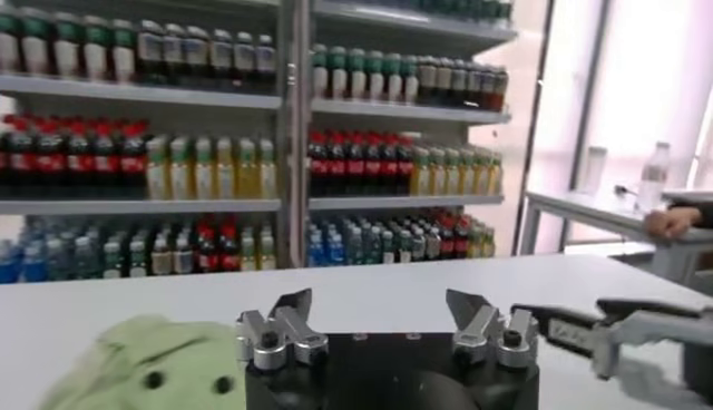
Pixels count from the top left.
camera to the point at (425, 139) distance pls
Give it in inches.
72.5 in
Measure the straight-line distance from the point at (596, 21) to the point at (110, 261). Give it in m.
2.989 m
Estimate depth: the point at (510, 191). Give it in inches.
71.0 in
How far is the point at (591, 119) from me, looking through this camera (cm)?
254.4 cm
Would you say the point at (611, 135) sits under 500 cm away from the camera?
Yes
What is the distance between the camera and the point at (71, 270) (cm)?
117.6 cm
